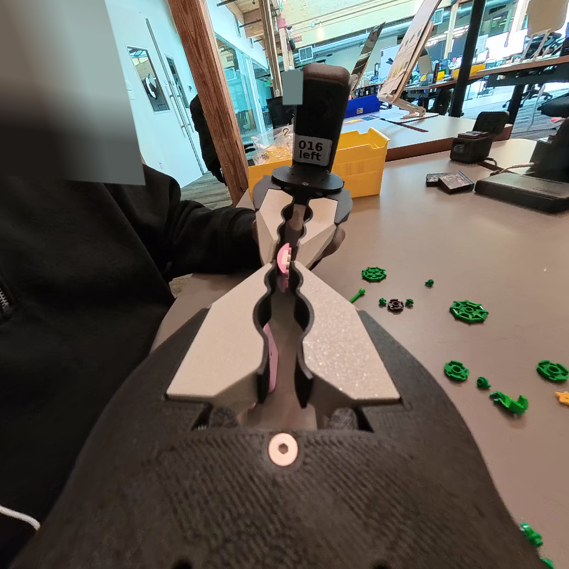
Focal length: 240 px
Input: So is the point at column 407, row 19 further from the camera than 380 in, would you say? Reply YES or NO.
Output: NO.
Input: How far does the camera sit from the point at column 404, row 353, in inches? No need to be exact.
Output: About 3 in from the camera.
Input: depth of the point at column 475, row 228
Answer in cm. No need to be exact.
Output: The point at column 475, row 228 sits about 35 cm away.
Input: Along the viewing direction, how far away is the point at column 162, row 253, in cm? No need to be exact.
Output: I'd estimate 40 cm.
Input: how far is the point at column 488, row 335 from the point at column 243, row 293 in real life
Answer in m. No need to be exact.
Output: It comes to 0.23 m.
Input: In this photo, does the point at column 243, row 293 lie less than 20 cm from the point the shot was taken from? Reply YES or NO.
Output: YES.
